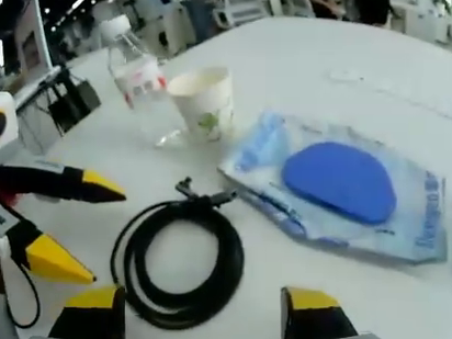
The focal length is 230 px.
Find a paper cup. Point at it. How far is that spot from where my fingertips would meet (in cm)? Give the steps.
Where the fingertips would meet: pixel (219, 282), depth ≈ 12.8 cm
Paper cup: pixel (201, 93), depth ≈ 20.7 cm
Forward = object depth − fingertip depth = 20.7 − 12.8 = 7.9 cm
Right of the fingertips ≈ -1.0 cm
Down from the fingertips ≈ -14.4 cm
Total distance = √(forward² + right² + down²) = √(7.9² + (-1.0)² + (-14.4)²) = 16.5 cm
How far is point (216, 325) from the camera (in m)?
0.141
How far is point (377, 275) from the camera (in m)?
0.124
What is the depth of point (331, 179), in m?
0.178
